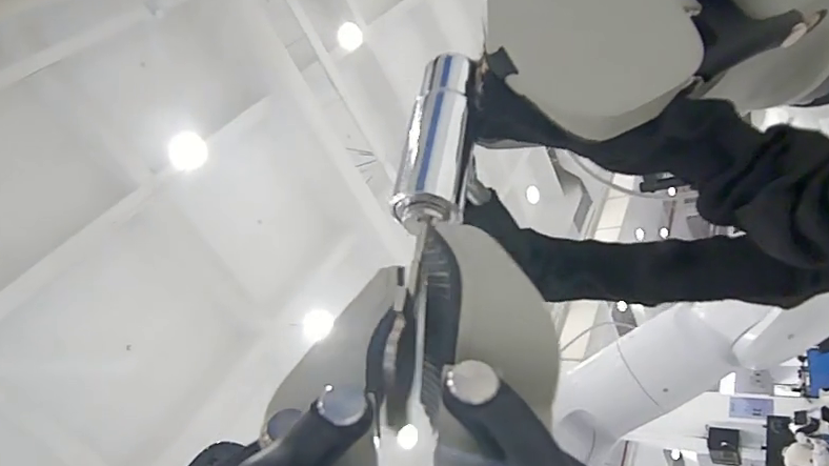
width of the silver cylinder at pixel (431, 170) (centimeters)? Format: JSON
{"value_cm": 1.6}
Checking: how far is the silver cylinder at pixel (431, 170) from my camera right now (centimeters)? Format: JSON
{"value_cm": 12.5}
